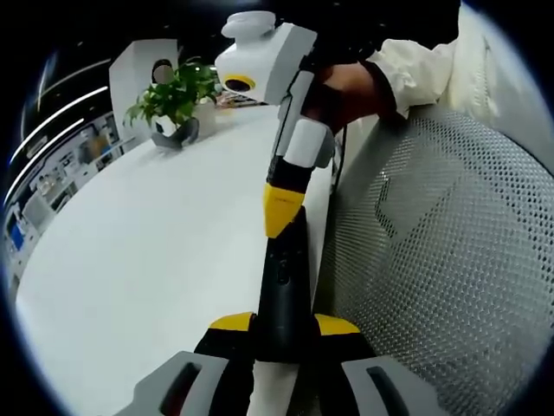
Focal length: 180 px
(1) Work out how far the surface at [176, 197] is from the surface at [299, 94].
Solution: 24.9 centimeters
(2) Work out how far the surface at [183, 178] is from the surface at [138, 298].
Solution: 24.6 centimeters
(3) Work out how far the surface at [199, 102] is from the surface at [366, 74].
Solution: 59.2 centimeters
